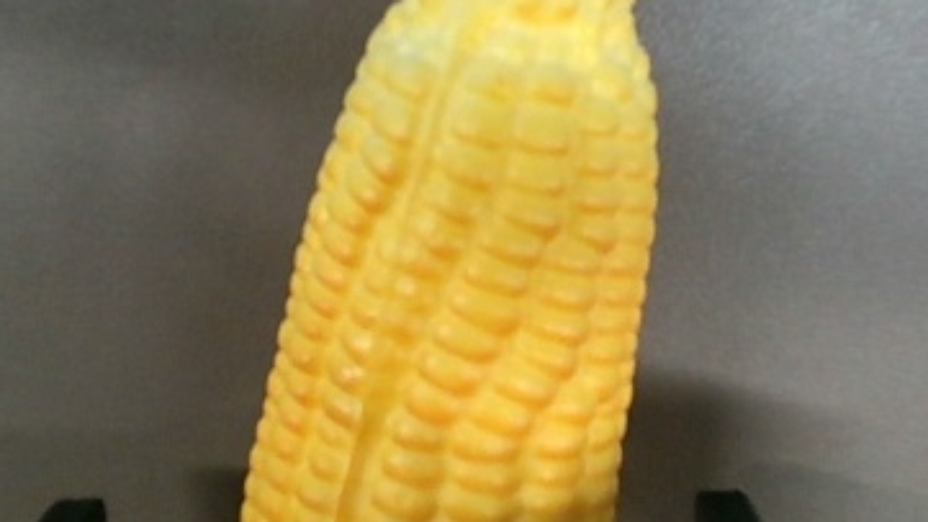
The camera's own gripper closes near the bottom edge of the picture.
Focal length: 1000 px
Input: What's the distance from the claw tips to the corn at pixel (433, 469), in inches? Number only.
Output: 2.2
